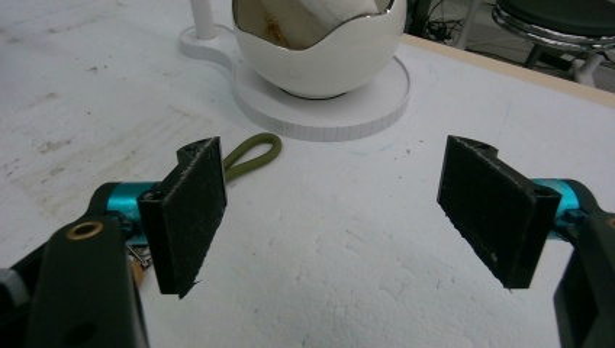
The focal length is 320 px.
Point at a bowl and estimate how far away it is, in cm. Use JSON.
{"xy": [316, 60], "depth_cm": 21.4}
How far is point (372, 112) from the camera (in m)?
0.259
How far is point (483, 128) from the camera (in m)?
0.269
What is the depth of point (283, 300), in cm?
16.5
